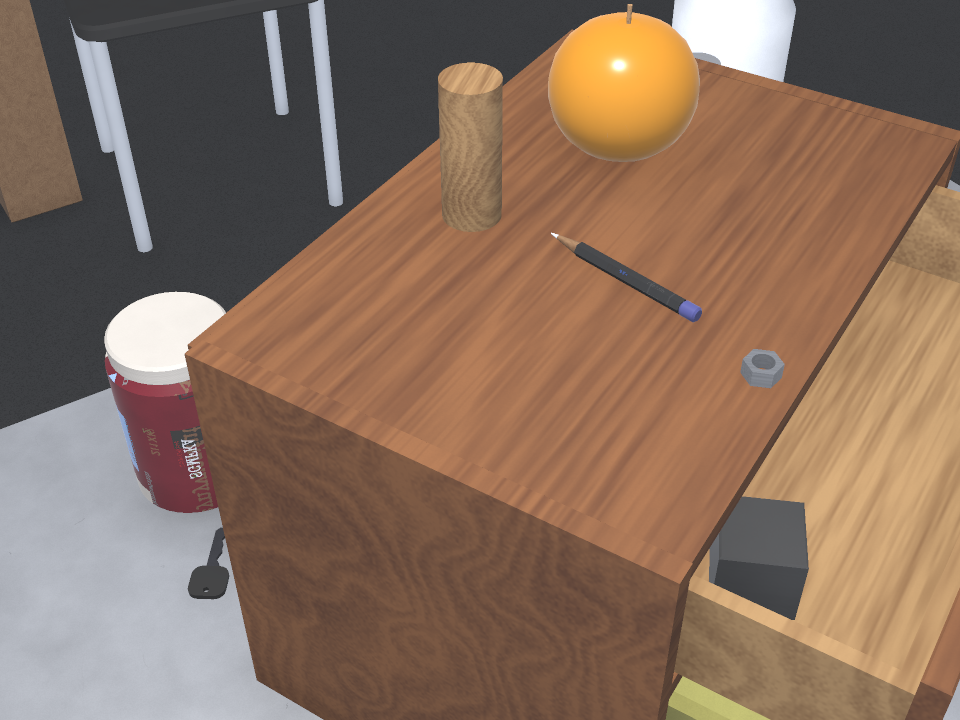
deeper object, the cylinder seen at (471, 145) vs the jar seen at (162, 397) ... jar
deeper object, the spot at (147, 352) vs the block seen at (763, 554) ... spot at (147, 352)
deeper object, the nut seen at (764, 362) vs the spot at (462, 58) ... spot at (462, 58)
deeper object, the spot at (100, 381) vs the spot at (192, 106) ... spot at (192, 106)
